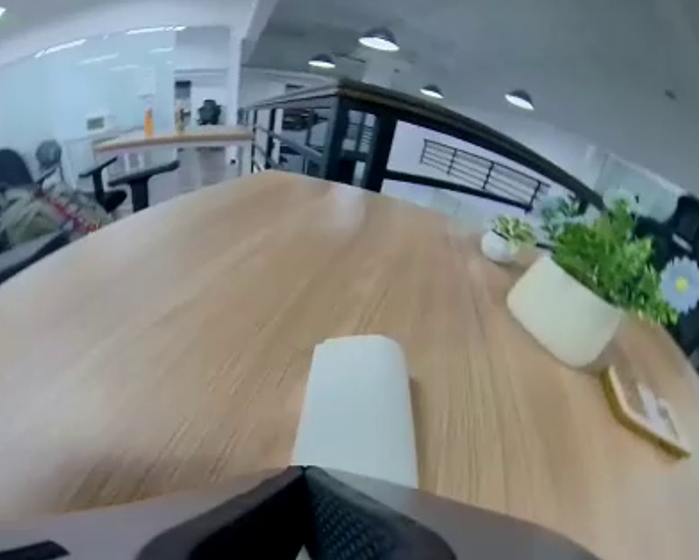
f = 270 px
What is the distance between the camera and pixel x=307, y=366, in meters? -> 0.17
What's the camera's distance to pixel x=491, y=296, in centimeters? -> 33
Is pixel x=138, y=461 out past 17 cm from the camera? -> No
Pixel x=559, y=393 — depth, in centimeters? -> 20
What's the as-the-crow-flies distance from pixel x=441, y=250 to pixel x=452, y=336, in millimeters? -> 211
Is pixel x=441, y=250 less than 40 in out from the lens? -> Yes
